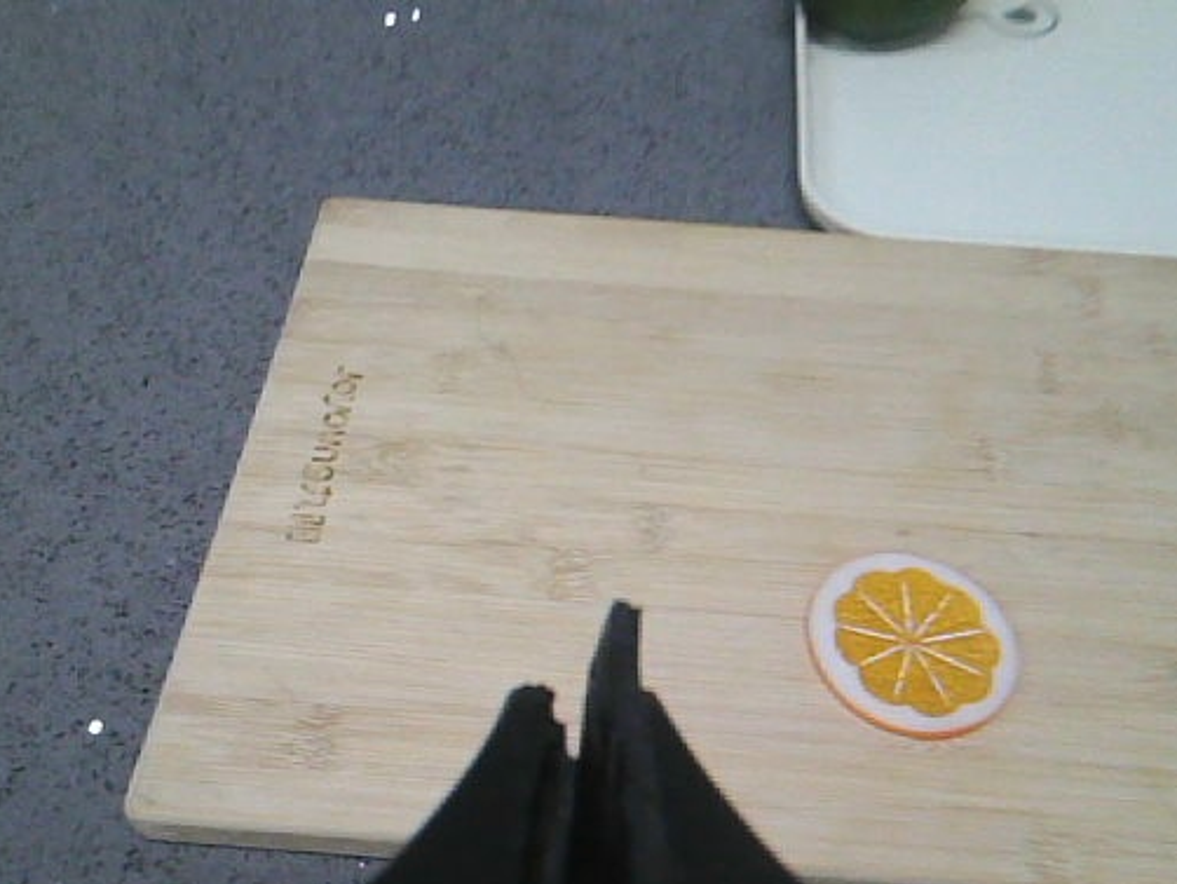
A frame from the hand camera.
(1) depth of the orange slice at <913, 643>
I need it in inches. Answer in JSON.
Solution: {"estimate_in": 12.6}
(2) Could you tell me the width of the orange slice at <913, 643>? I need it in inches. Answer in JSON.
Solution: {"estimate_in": 2.3}
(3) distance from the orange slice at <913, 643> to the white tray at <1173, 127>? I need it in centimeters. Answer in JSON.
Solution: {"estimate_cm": 30.4}
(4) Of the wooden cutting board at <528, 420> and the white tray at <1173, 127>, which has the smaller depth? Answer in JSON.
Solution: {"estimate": "wooden cutting board"}
